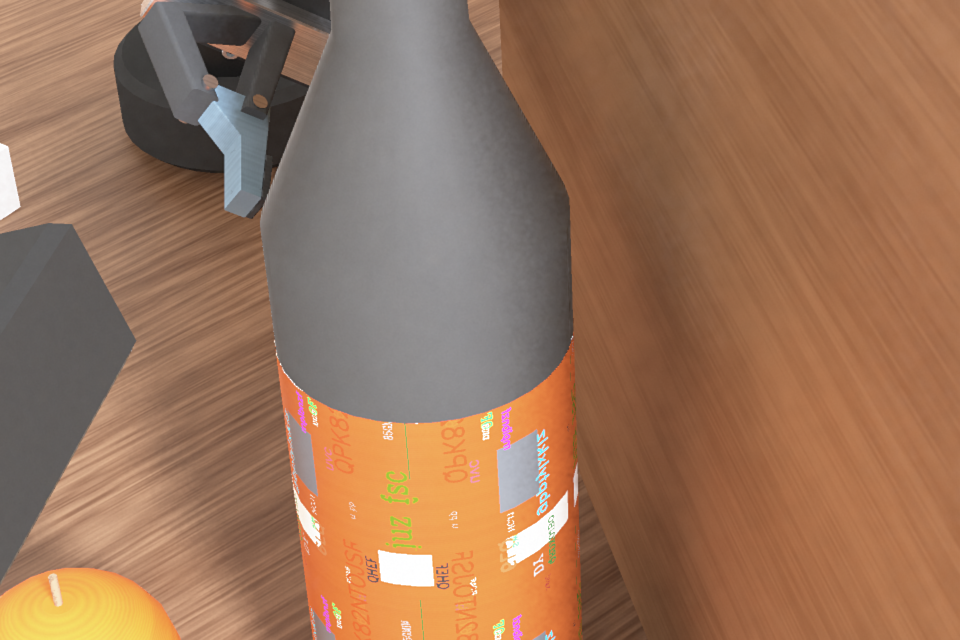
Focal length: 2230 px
true distance point (x=840, y=386) to point (x=526, y=484):
12.9 cm
point (x=224, y=137) or point (x=840, y=386) in front:
Point (x=840, y=386)
3D distance between point (x=682, y=15) and point (x=637, y=406):
15.5 cm
point (x=383, y=1) depth (from camera):
49.3 cm
distance from camera to point (x=637, y=406):
64.1 cm
real distance point (x=383, y=1) to point (x=224, y=137):
12.8 cm
camera depth of point (x=526, y=484):
56.0 cm
